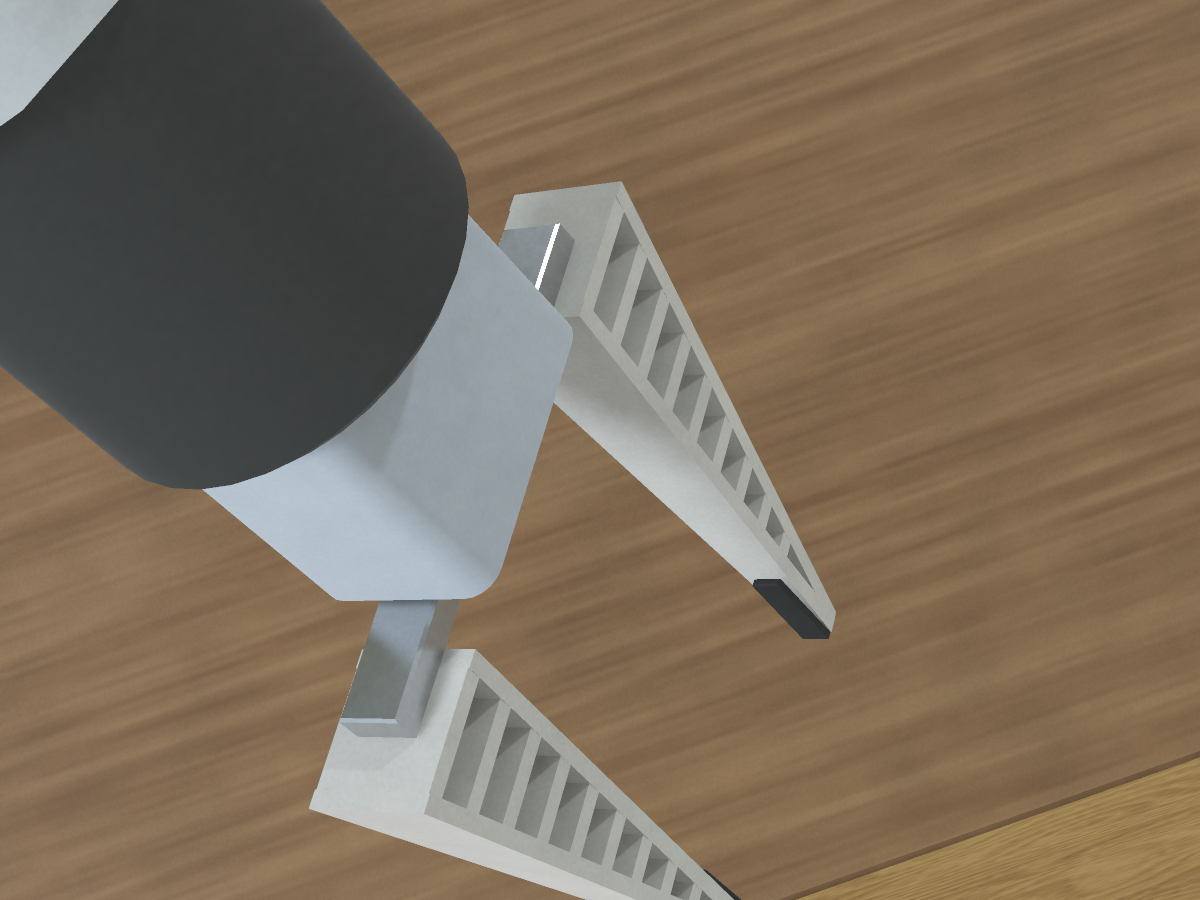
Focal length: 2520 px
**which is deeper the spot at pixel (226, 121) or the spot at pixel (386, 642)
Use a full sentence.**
Looking at the spot at pixel (226, 121) and the spot at pixel (386, 642), the one further back is the spot at pixel (386, 642).

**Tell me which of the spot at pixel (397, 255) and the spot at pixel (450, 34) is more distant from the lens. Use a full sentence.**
Checking the spot at pixel (397, 255) against the spot at pixel (450, 34), the farther from the camera turns out to be the spot at pixel (450, 34).

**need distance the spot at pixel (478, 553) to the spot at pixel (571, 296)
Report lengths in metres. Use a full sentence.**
distance from the spot at pixel (478, 553) to the spot at pixel (571, 296) is roughly 0.058m

